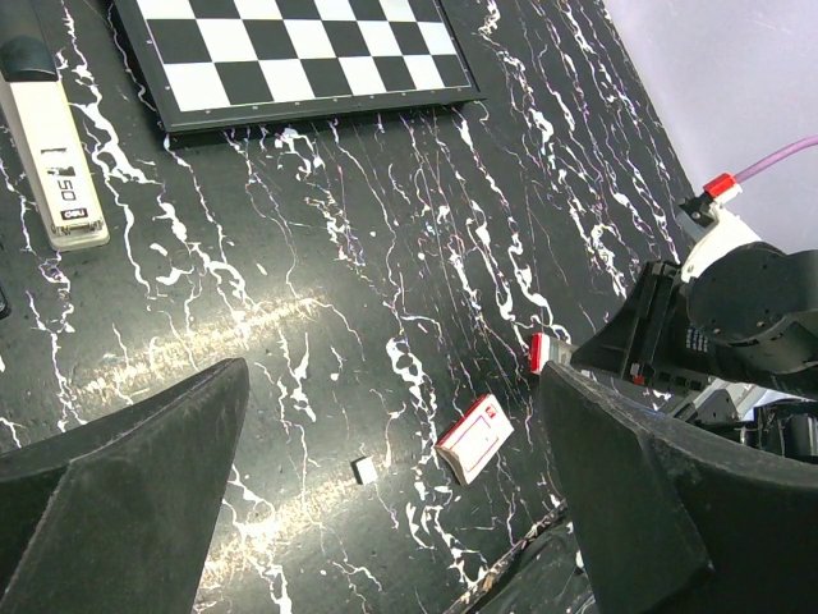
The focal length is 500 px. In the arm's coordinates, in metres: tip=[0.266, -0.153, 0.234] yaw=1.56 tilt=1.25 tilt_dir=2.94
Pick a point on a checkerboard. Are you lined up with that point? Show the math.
Checkerboard: at (223, 63)
Where the gripper would land if it went straight down: (226, 428)
Offset right in the picture ~ -0.040 m
Offset up in the picture ~ 0.260 m
Picture right, in the arm's axes = (cos(yaw), sin(yaw)) = (cos(1.56), sin(1.56)) = (0.011, 1.000)
Picture up, in the arm's axes = (-sin(yaw), cos(yaw)) = (-1.000, 0.011)
Move = offset right * picture right + offset up * picture up = -0.040 * (0.011, 1.000) + 0.260 * (-1.000, 0.011) = (-0.260, -0.037) m
Target = tip + move = (0.266, -0.153) + (-0.260, -0.037) = (0.006, -0.190) m
Distance to move = sqrt((-0.260)**2 + (-0.037)**2) = 0.263 m
Lined up (within 0.02 m)? 0.263 >= 0.02, so no
